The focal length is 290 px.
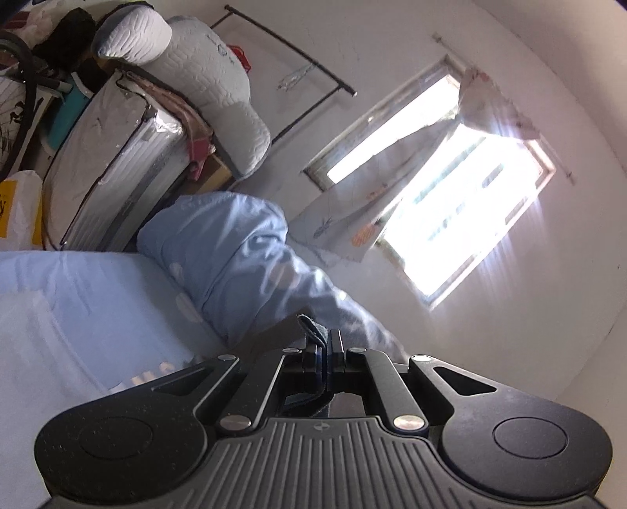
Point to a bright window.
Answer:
(450, 204)

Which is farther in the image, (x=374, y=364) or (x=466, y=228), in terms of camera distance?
(x=466, y=228)

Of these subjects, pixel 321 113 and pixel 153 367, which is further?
pixel 321 113

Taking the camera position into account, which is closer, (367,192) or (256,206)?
(256,206)

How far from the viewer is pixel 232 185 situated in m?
1.162

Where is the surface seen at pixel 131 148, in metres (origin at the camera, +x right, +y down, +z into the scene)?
(-0.524, -0.324, 0.621)

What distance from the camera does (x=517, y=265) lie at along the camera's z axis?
124.1cm

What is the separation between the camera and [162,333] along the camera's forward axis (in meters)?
0.524

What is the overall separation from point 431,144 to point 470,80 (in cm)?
51.5

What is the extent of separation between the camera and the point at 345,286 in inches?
52.45

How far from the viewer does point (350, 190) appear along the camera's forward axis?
3.990ft

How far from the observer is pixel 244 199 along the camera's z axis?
859 millimetres

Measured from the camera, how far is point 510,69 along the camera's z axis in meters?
1.149

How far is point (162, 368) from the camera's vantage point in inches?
17.87

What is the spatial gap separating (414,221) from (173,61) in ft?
3.976

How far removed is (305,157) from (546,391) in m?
1.874

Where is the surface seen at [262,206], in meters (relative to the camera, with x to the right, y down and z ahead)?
(-0.195, -0.194, 0.901)

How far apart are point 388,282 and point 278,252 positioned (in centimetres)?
70.7
